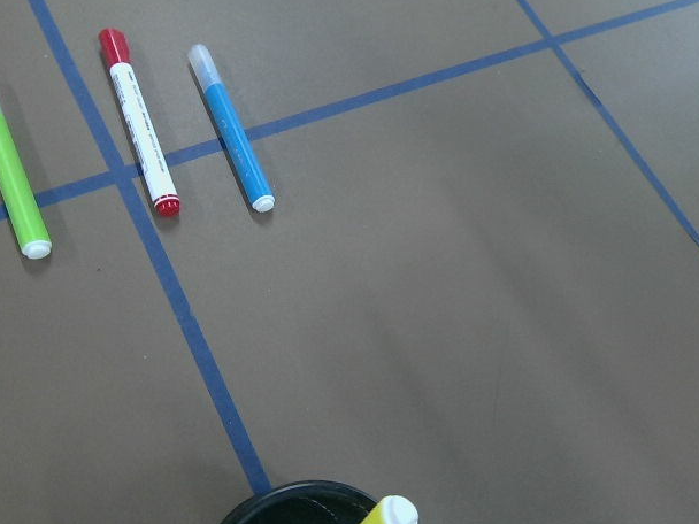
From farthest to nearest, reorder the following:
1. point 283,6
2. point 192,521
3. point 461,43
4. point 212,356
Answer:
point 461,43, point 283,6, point 212,356, point 192,521

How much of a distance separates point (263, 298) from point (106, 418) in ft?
0.36

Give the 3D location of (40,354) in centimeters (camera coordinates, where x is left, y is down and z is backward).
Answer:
(17.0, 5.1, -29.2)

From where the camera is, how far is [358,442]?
316 mm

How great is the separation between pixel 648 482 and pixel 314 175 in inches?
12.01

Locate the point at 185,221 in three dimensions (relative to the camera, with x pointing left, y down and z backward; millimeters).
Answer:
(105, -26, -342)

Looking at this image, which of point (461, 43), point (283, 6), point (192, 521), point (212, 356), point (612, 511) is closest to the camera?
point (192, 521)

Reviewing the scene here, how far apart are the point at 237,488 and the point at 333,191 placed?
201mm

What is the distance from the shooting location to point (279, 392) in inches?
12.43

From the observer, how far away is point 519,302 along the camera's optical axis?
38.0cm

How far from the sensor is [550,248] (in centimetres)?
40.4

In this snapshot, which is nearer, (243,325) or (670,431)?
(243,325)

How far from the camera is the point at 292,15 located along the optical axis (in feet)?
1.41

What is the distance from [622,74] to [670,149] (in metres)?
0.09

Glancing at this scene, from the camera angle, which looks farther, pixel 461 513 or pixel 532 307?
pixel 532 307

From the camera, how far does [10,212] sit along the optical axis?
30.8cm

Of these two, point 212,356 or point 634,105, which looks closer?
point 212,356

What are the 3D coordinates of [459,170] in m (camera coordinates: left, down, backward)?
(-0.084, -0.070, -0.411)

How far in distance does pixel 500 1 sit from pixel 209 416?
1.452 ft

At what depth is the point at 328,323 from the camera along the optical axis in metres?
0.34

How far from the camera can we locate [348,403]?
12.72 inches

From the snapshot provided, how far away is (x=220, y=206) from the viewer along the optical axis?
352 mm

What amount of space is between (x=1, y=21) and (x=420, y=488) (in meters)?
0.41
